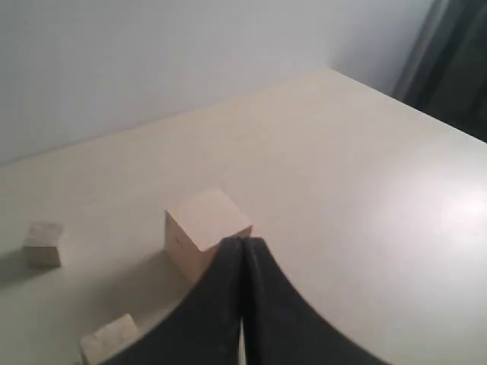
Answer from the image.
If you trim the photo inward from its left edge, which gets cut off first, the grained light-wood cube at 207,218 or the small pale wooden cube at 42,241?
the small pale wooden cube

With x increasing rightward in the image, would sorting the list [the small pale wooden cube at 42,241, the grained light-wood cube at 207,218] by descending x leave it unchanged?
no

